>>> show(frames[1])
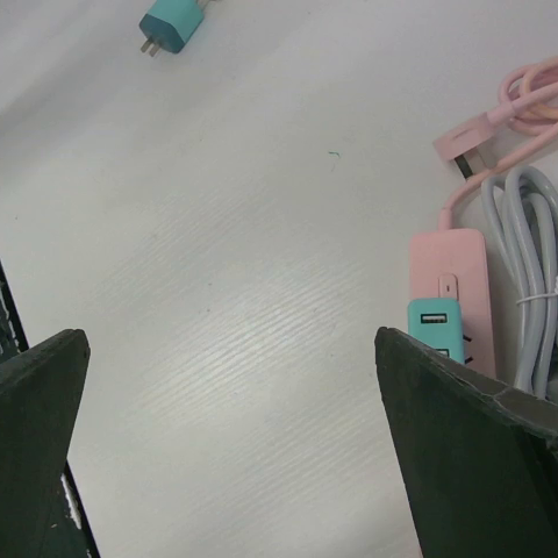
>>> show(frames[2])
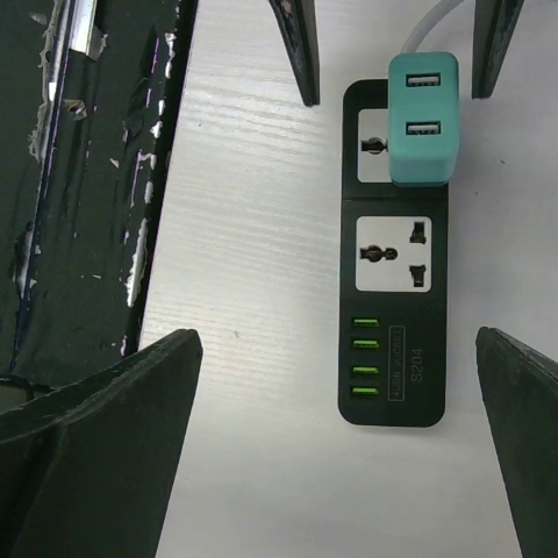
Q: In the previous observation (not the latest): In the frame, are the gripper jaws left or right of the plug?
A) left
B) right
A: B
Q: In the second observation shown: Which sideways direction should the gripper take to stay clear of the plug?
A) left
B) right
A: A
